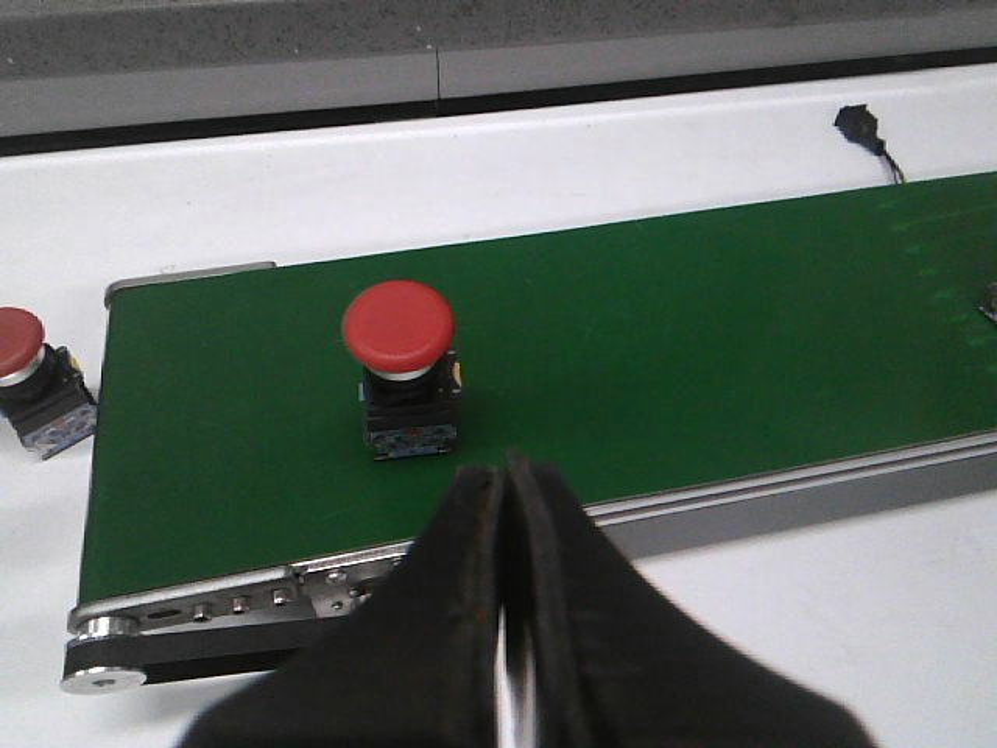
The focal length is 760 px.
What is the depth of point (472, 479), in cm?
11.1
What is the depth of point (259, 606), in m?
0.292
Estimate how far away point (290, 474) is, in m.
0.309
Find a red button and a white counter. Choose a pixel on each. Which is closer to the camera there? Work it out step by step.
Red button: at (399, 329), depth ≈ 26.0 cm
White counter: at (466, 173), depth ≈ 51.0 cm
Depths: 26.0 < 51.0
Answer: red button
